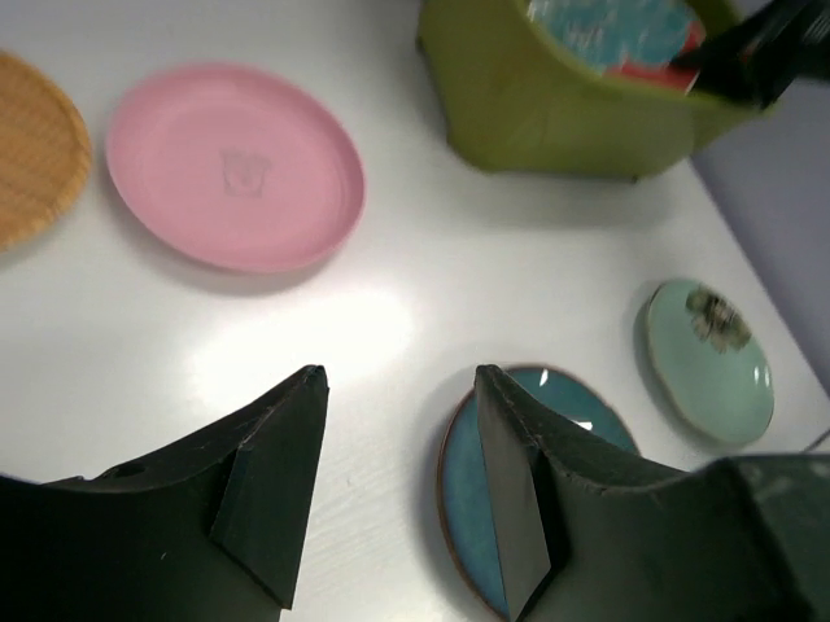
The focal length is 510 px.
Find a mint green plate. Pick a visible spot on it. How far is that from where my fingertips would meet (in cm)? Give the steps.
Where the fingertips would meet: at (398, 373), depth ≈ 14.9 cm
Mint green plate: at (707, 359), depth ≈ 58.8 cm
Ahead = object depth - fingertip depth = 58.8 - 14.9 = 43.9 cm
Right of the fingertips ≈ 34.3 cm
Down from the fingertips ≈ 3.2 cm
Straight-line distance = √(ahead² + right² + down²) = √(43.9² + 34.3² + 3.2²) = 55.8 cm
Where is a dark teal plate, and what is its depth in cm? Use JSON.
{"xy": [462, 480], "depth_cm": 39.0}
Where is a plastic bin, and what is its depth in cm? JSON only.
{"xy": [525, 106], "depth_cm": 44.0}
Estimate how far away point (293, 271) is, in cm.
41.1
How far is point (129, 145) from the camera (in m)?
0.377
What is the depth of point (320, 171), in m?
0.454
